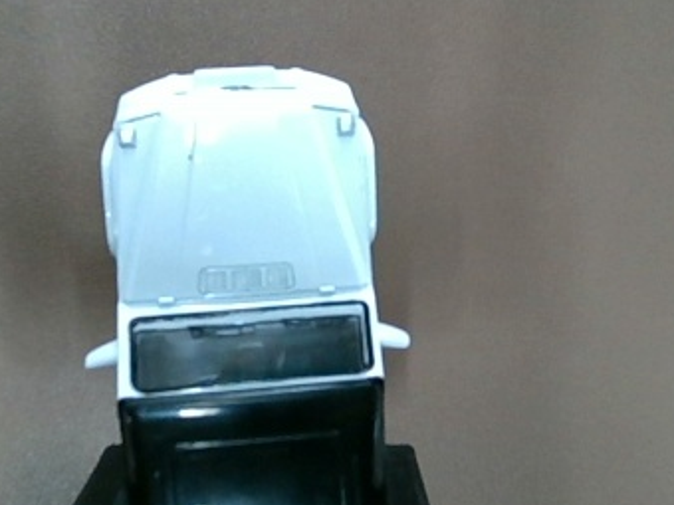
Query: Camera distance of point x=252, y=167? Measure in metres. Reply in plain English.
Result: I'd say 0.133 m.
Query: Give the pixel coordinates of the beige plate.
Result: This image doesn't seem to have a beige plate in it.
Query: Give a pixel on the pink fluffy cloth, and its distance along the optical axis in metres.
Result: I don't see any pink fluffy cloth in this image.
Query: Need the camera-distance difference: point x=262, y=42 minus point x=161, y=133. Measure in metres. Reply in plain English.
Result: I'd say 0.031 m.
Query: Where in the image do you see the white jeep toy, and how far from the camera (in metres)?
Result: x=240, y=242, 0.133 m
